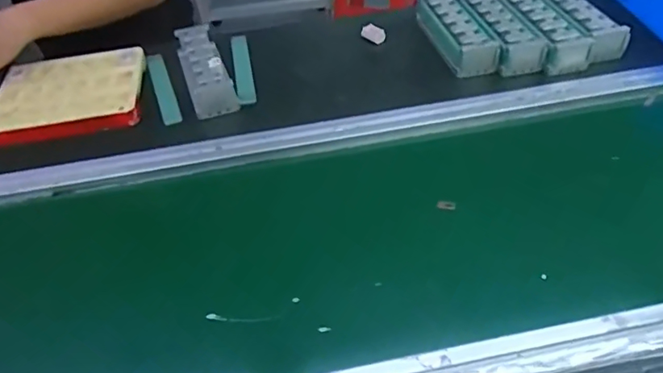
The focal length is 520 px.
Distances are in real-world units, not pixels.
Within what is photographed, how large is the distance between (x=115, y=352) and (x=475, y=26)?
74.8 cm

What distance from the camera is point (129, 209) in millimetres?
701

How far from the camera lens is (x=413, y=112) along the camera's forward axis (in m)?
0.692

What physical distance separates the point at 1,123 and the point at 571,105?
74.9cm

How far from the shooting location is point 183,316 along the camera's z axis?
0.853 metres

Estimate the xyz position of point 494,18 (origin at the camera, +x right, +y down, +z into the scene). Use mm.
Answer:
(242, -250, 786)

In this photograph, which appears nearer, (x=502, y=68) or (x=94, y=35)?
(x=502, y=68)

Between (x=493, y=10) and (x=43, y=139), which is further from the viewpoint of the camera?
(x=493, y=10)

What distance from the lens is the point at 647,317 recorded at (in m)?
0.450

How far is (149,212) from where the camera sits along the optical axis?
717mm

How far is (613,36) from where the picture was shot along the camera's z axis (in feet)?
2.399

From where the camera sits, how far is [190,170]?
2.242ft

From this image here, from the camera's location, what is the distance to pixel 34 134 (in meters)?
0.701

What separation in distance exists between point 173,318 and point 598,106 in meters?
0.711

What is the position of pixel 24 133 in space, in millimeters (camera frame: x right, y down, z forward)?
(-404, -70, 692)

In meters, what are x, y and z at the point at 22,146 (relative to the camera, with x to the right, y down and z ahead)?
(-0.408, -0.053, 0.695)

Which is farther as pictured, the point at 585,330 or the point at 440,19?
the point at 440,19

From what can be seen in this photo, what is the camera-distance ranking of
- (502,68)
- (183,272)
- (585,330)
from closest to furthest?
(585,330) → (502,68) → (183,272)

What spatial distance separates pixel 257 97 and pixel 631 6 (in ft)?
1.988

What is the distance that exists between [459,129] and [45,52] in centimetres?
68.2

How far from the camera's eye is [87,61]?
0.798 m

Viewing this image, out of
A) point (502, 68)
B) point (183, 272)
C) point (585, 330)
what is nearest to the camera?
point (585, 330)

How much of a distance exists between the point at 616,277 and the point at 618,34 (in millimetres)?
507
